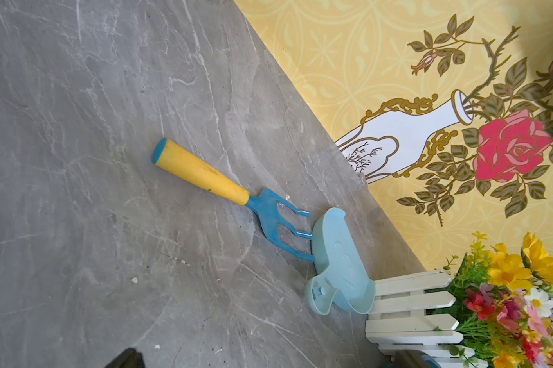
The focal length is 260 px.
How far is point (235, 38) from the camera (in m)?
0.40
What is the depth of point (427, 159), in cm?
52.4
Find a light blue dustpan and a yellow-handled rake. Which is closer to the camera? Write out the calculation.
Light blue dustpan: at (336, 272), depth ≈ 38.5 cm
Yellow-handled rake: at (172, 158), depth ≈ 23.3 cm
Comparison: 23.3 < 38.5
Closer: yellow-handled rake
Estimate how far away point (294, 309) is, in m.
0.31
